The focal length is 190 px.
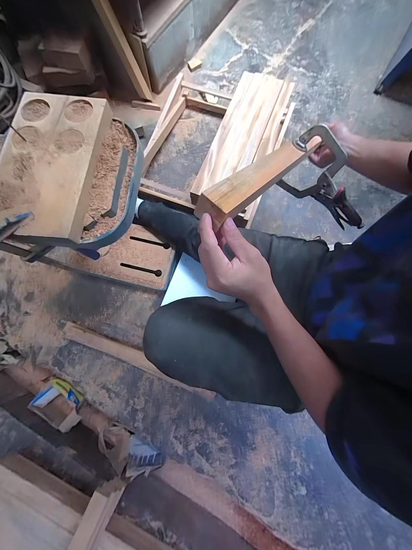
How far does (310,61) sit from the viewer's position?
111.8 centimetres

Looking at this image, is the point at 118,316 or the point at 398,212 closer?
the point at 398,212

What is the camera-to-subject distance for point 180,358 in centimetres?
32.4

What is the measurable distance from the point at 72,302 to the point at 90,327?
12.7 cm

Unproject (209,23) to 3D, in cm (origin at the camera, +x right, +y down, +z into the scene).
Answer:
(2.2, -142.8, 110.0)

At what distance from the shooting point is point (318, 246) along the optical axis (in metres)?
0.517

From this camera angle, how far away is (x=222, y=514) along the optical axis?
2.488 feet

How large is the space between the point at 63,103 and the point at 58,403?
1001mm

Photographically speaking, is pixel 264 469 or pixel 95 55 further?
pixel 95 55

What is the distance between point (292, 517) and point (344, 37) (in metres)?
2.356

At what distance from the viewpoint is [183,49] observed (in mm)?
1018

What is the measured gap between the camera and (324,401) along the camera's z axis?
0.264 meters

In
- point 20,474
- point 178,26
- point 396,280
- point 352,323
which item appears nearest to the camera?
point 396,280

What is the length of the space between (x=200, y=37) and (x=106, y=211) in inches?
57.08

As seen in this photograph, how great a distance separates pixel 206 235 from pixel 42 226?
24.6cm

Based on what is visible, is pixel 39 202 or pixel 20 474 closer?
pixel 39 202

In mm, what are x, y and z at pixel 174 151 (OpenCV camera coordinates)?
(-153, -598, 938)

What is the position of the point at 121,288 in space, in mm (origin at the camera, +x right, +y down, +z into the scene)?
(-340, 53, 776)

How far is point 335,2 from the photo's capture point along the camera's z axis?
1.274 meters

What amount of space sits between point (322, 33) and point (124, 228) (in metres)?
1.862

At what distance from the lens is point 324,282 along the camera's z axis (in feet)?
1.319

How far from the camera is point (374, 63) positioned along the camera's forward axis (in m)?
1.109

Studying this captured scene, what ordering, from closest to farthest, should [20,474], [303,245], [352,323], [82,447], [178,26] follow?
[352,323]
[303,245]
[20,474]
[82,447]
[178,26]
